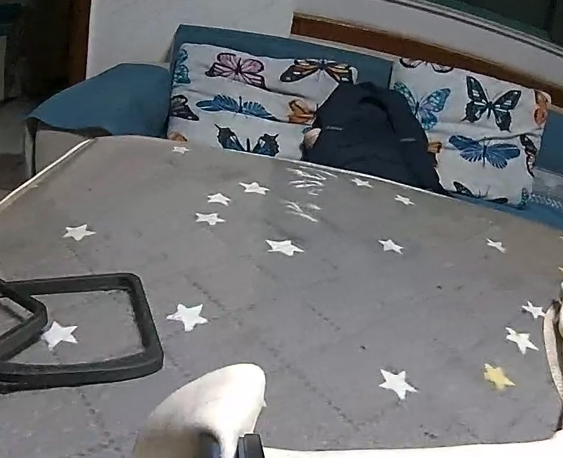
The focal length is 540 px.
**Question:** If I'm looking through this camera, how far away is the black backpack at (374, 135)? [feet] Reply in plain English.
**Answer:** Around 5.1 ft.

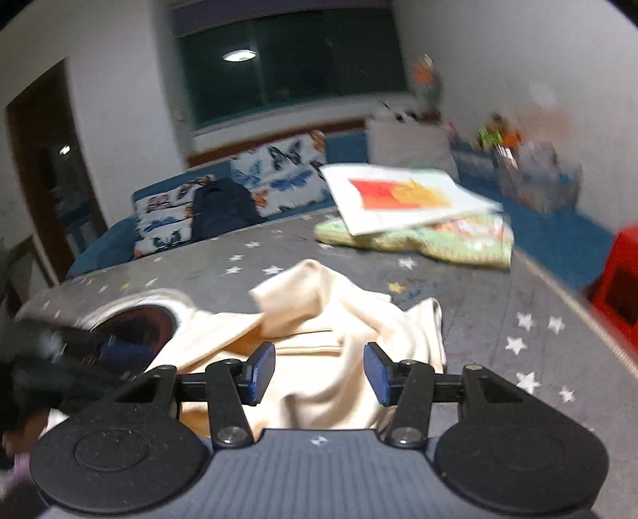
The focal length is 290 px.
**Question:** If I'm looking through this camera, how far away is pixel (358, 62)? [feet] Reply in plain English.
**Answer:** Around 7.4 ft.

